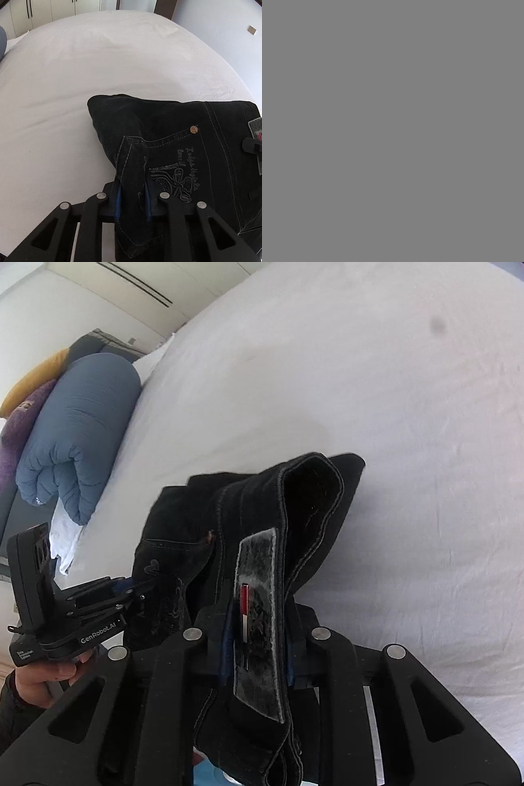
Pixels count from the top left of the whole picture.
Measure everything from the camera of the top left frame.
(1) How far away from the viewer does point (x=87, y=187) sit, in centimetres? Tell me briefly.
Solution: That's 15.2 centimetres.
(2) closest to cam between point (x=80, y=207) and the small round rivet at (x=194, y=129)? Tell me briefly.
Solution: Point (x=80, y=207) is closer to the camera.
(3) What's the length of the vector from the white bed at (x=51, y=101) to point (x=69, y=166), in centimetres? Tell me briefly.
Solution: 13.7 centimetres
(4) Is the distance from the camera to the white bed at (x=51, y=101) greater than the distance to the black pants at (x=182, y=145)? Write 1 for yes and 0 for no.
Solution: 1
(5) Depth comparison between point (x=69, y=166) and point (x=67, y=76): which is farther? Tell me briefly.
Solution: Point (x=67, y=76) is farther.
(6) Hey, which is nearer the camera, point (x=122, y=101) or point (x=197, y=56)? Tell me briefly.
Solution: Closer: point (x=122, y=101)
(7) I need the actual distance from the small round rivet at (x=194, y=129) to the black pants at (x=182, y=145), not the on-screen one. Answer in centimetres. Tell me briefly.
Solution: Estimated: 3.1 centimetres.
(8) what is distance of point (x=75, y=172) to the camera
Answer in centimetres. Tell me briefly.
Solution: 15.9 centimetres from the camera.
